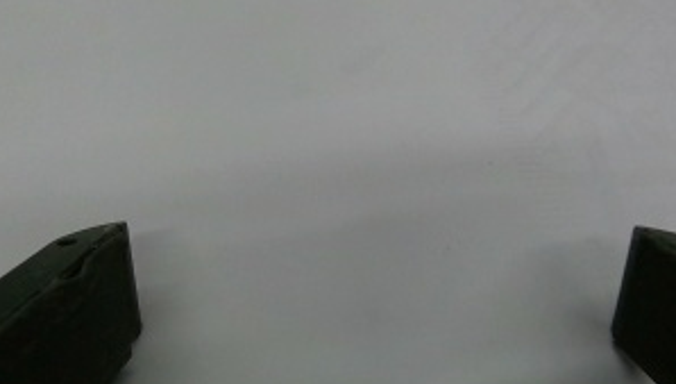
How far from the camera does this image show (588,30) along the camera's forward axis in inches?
5.77

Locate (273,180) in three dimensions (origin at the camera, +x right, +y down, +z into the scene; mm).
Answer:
(-16, -3, 122)

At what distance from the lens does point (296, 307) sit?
107 millimetres

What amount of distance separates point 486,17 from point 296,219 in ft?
0.280

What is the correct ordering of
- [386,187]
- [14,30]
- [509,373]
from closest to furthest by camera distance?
1. [509,373]
2. [386,187]
3. [14,30]

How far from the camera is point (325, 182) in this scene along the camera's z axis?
122mm

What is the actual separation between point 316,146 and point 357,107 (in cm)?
1.6

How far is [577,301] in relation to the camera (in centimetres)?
10.9

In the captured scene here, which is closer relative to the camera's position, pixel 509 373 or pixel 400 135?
pixel 509 373

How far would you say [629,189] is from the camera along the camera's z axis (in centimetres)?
12.2

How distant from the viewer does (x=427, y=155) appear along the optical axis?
12.6cm

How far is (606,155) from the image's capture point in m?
0.127

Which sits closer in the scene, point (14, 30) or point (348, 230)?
point (348, 230)

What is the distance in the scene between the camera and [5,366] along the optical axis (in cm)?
5.7

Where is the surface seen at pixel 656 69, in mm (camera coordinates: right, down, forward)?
(89, -34, 140)

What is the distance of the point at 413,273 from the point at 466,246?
14 mm

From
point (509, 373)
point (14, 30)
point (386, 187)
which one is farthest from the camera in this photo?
point (14, 30)

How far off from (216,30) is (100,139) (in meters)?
0.046

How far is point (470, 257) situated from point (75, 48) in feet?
0.407

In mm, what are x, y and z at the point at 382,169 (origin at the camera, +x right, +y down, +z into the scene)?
(11, -6, 124)

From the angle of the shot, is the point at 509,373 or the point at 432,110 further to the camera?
the point at 432,110

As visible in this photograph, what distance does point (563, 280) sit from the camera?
11.1cm

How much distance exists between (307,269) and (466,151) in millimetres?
51
